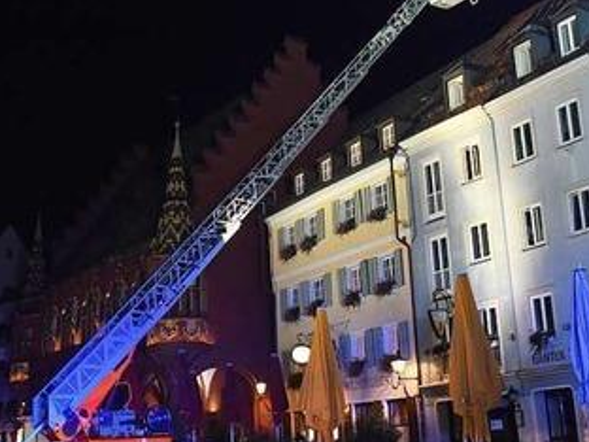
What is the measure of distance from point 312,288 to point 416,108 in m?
8.73

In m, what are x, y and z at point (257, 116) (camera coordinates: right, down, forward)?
(-1.64, -4.78, 43.15)

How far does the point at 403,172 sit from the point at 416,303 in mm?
4898

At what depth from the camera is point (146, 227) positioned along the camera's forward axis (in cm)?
4567

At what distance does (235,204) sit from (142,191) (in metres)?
23.3

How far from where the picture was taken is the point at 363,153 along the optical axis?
122 ft

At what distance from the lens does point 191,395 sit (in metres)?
39.8

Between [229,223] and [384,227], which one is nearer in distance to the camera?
[229,223]

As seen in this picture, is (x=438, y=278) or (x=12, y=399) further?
(x=12, y=399)

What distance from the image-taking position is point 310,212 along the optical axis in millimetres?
40202

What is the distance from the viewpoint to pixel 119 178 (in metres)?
56.9

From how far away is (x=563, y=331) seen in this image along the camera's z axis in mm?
27578

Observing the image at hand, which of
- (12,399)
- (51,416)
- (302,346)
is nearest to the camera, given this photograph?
(51,416)

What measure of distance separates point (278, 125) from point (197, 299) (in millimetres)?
8864

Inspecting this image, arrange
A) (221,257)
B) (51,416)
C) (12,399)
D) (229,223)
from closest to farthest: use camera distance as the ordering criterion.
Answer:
(51,416)
(229,223)
(221,257)
(12,399)

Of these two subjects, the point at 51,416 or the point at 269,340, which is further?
the point at 269,340

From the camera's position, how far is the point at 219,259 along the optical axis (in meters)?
41.3

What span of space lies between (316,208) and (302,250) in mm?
1834

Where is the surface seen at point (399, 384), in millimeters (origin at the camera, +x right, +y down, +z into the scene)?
(3754, 5835, 33600)

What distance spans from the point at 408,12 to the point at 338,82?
325 centimetres

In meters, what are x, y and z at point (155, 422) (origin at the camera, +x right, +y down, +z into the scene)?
(-3.45, 5.07, 24.63)

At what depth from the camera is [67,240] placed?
58.3 meters

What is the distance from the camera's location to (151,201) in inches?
1923
